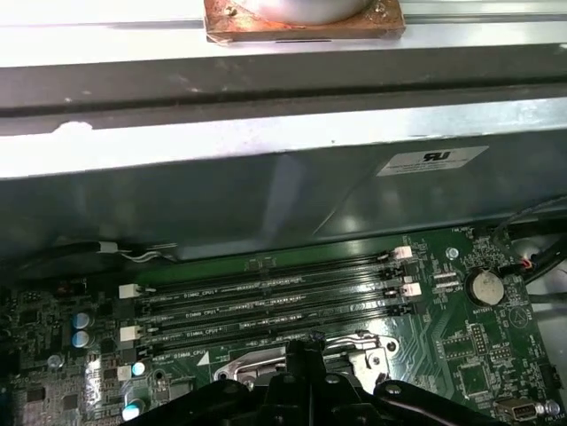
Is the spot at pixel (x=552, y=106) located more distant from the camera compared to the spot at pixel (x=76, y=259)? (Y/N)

N.

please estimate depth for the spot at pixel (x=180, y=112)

5.8 centimeters.

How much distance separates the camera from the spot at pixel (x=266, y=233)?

16.6 centimeters.

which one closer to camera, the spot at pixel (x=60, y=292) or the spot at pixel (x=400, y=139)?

The spot at pixel (x=400, y=139).

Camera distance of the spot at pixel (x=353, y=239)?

20.6 centimeters.

